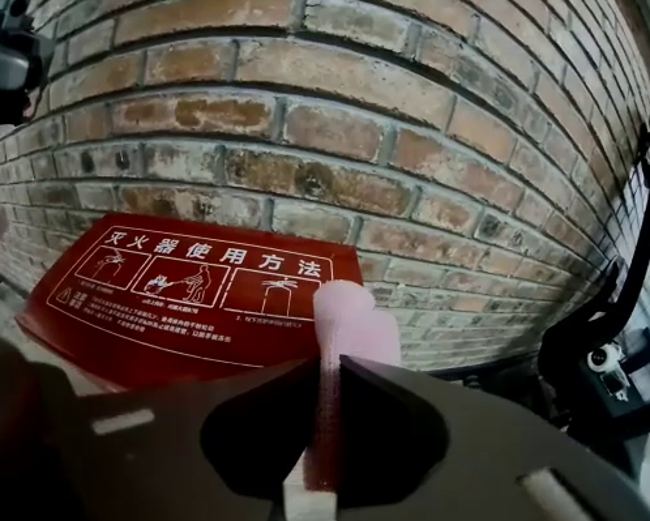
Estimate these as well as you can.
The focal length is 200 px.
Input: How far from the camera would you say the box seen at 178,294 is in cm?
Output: Around 15 centimeters.
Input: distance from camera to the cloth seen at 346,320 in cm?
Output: Around 11 centimeters.
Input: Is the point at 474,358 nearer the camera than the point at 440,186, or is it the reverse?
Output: The point at 440,186.
